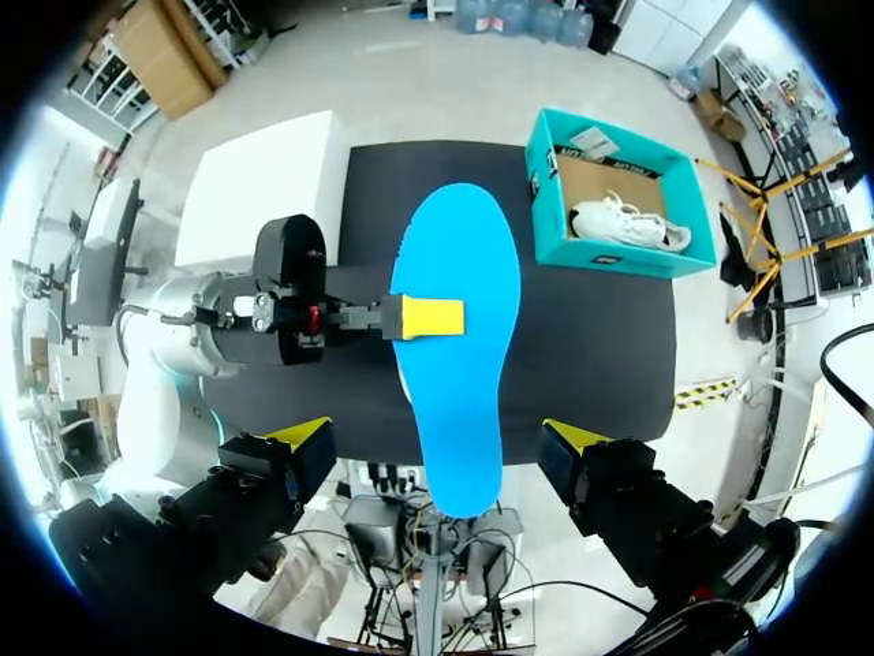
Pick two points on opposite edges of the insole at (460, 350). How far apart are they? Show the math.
Real size ~ 7.5 cm
Opposite edges: (395, 350), (507, 350)
Size in the image = 507 - 395 = 112 px
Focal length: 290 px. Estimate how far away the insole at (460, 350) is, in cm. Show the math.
Depth = focal length * real size / size in the image = 290 * 7.5 / 112 = 19.4 cm
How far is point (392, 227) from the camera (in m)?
0.57
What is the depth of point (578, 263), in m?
0.52
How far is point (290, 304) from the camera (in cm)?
15.2
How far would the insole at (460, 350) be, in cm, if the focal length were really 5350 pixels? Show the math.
Depth = focal length * real size / size in the image = 5350 * 7.5 / 112 = 358.3 cm
